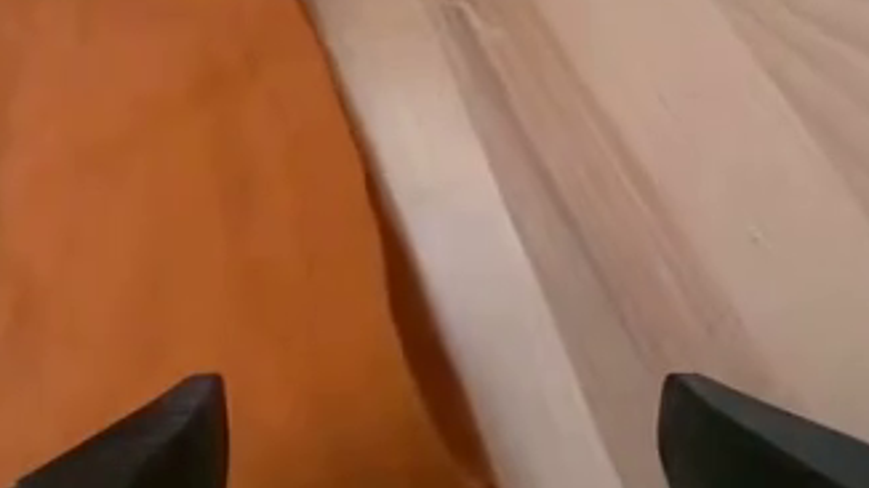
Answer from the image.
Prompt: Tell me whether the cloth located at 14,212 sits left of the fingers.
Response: yes

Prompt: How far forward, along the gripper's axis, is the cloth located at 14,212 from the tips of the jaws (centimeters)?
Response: 9.6 centimeters forward.

